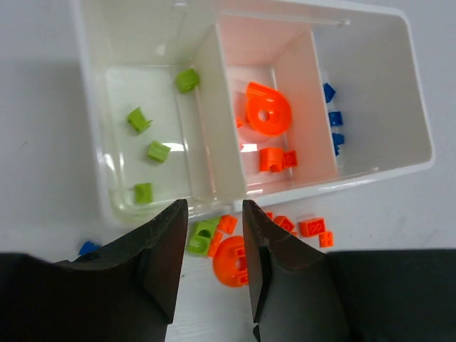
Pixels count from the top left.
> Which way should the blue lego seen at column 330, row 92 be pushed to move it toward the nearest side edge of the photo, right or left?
Right.
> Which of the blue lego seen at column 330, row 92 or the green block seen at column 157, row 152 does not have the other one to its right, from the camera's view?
The blue lego.
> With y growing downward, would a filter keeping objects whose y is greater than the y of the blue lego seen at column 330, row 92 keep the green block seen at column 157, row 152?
Yes.
